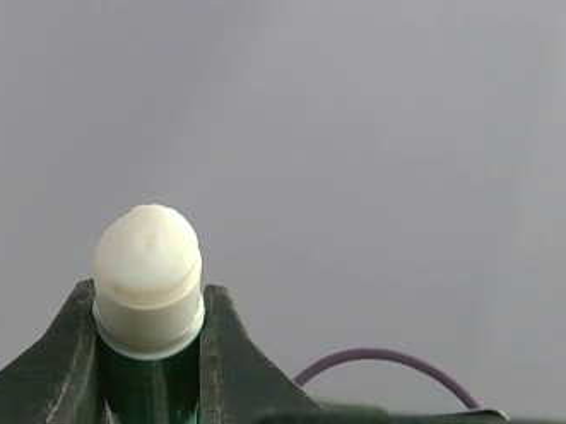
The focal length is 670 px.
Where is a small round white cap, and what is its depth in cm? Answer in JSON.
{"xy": [146, 264], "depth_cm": 10.9}
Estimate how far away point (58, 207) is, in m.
0.729
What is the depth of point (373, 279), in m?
0.727
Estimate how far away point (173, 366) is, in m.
0.096
